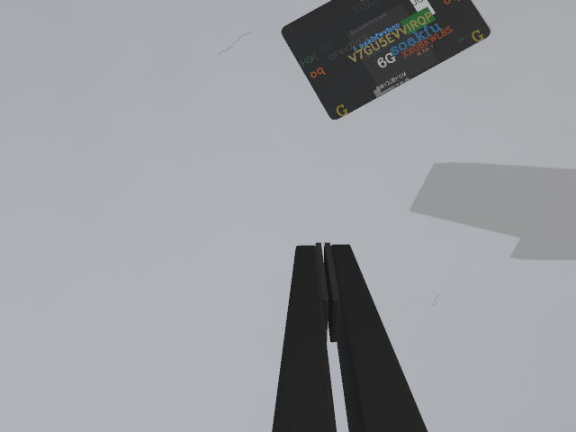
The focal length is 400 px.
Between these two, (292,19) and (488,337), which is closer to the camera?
(488,337)

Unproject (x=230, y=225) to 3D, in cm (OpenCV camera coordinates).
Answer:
(-2.7, 0.4, 19.1)

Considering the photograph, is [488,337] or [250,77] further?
[250,77]

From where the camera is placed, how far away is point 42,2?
21.1cm

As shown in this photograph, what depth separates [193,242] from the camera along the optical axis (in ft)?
0.63

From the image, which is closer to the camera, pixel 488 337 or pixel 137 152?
pixel 488 337

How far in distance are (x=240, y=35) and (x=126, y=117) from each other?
2.74 inches

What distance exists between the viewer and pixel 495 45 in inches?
7.52

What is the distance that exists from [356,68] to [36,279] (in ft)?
0.60

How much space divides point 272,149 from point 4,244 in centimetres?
13.9

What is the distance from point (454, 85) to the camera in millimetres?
190

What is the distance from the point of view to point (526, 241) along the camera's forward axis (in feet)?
0.59

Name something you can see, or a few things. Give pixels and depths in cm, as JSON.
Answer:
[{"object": "card", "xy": [377, 45], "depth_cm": 19.4}]

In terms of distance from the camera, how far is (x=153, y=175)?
0.644 feet

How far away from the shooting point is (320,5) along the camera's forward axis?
19.9cm

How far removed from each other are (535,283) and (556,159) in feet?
0.19

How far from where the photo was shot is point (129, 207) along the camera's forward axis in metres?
0.20

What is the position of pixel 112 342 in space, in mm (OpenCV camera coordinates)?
(-82, 59, 189)
